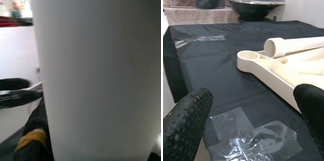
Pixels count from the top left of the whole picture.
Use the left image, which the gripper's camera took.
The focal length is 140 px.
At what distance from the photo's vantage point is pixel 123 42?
4.4cm

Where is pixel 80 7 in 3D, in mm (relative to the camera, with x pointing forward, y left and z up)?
(42, 0, 23)

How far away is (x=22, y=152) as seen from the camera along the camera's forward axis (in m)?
0.060

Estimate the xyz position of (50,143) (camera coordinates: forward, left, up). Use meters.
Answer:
(0.067, 0.015, -0.031)

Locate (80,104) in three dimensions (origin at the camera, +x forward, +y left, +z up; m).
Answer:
(0.053, 0.000, -0.009)

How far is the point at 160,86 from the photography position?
0.050m

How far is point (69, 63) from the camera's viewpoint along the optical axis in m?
0.049

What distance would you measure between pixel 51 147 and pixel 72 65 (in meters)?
0.044

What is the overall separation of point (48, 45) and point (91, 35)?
17 mm

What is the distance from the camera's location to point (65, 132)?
0.061m

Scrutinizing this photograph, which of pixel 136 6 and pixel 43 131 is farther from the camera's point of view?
pixel 43 131

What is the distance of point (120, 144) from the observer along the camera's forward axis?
0.060 meters

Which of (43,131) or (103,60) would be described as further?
(43,131)

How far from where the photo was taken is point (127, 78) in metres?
0.048

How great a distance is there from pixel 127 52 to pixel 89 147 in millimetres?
44

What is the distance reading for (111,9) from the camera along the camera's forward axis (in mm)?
41

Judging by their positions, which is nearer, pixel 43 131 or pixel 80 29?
pixel 80 29

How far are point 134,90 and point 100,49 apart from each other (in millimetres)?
19

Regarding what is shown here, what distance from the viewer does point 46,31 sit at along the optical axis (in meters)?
0.049

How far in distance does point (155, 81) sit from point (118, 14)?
0.026m

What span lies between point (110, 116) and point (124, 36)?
3.0 centimetres
